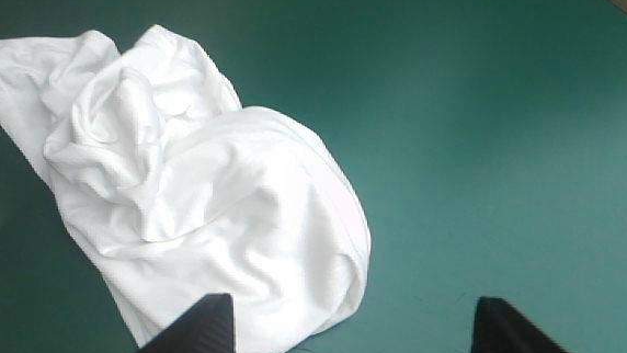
Q: Is the T-shirt at column 208, row 206 sitting left or right of the fingertips?
A: left
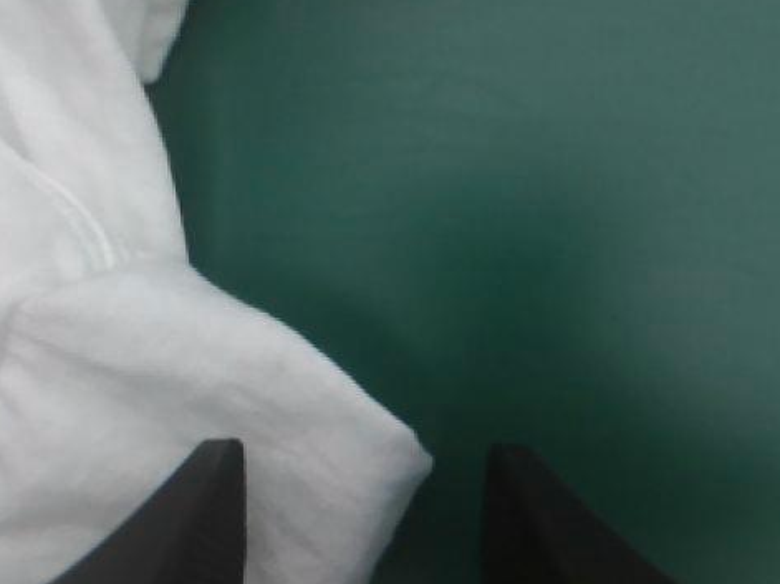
Q: Is the T-shirt at column 158, row 391 sitting left or right of the fingertips?
A: left
